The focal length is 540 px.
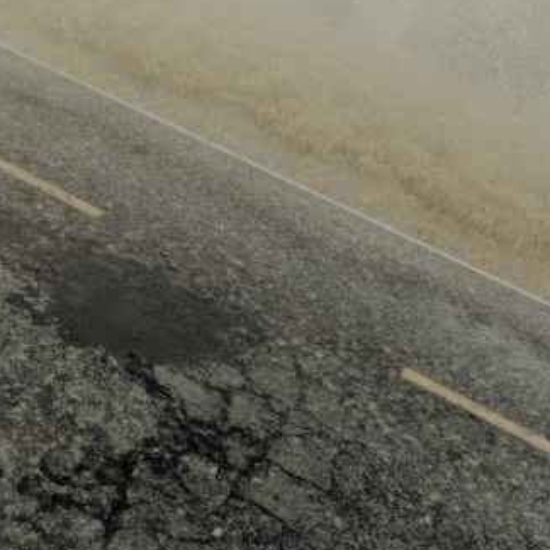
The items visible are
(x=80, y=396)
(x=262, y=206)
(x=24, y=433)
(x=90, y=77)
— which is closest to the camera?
(x=24, y=433)

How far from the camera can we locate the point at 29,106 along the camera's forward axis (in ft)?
24.3

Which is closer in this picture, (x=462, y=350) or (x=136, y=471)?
(x=136, y=471)

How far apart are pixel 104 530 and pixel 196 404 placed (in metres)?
1.20

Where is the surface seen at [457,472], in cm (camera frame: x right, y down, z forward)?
(146, 162, 444)

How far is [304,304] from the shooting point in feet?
18.6

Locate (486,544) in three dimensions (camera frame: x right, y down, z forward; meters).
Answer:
(1.51, 1.96, 3.94)

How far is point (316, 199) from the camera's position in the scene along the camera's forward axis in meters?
8.47

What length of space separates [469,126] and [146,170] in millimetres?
14516

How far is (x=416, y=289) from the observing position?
22.9ft

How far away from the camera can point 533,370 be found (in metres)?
6.28

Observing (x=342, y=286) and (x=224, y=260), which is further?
(x=342, y=286)

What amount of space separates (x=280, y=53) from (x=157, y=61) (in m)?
5.68

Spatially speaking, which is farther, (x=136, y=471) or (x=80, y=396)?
(x=80, y=396)

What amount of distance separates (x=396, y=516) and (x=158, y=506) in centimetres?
172

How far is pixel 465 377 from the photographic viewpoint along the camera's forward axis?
5640 millimetres

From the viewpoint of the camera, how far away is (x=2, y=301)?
4173mm

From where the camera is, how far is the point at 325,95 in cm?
1336

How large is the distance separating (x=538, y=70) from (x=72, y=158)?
22.2m

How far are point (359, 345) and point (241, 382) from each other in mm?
1512

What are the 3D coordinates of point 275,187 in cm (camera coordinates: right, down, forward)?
(-3, -127, 824)

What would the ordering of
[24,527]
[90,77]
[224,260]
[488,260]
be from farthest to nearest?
[90,77] > [488,260] > [224,260] > [24,527]

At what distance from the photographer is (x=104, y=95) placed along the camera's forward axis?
354 inches
